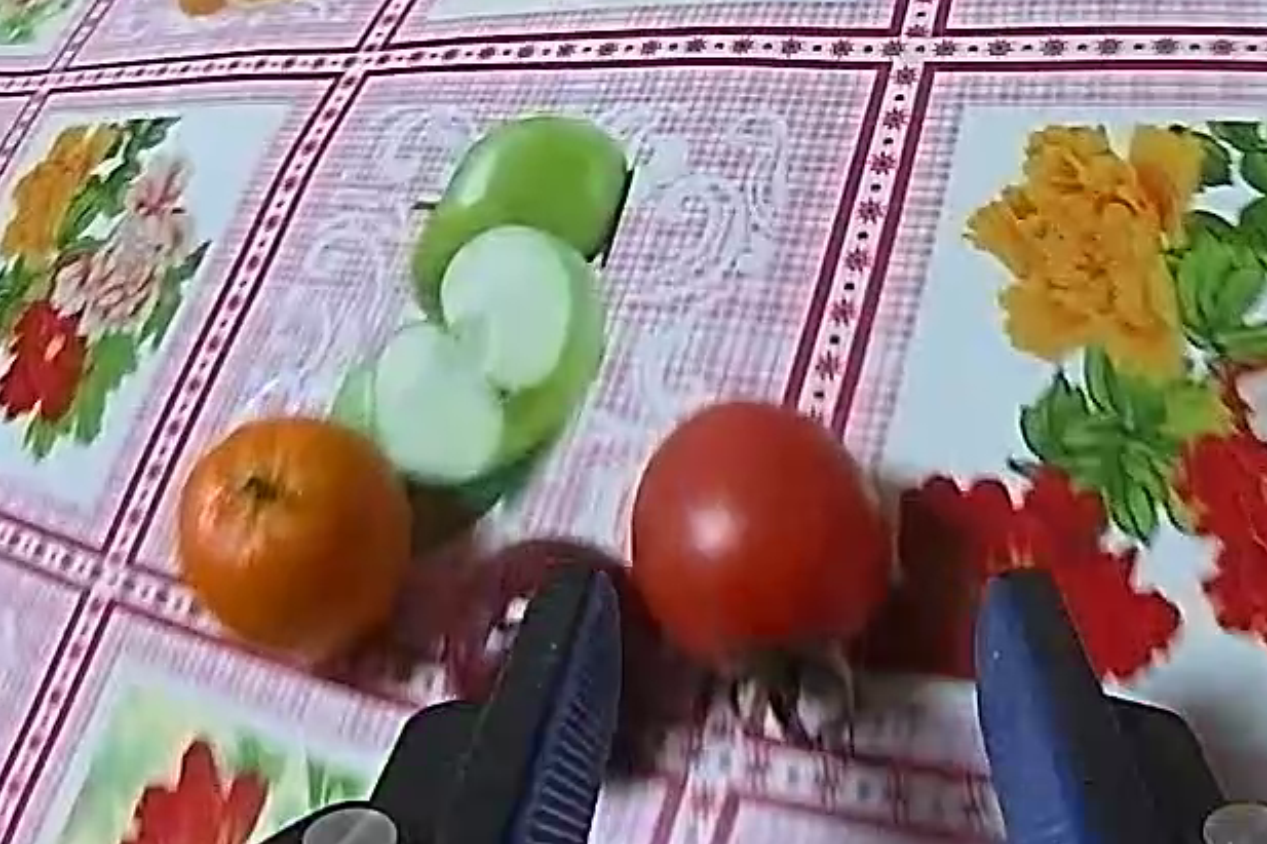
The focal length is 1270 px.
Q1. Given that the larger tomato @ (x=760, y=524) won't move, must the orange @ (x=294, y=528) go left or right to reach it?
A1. Right

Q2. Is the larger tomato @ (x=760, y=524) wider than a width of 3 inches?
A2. Nope

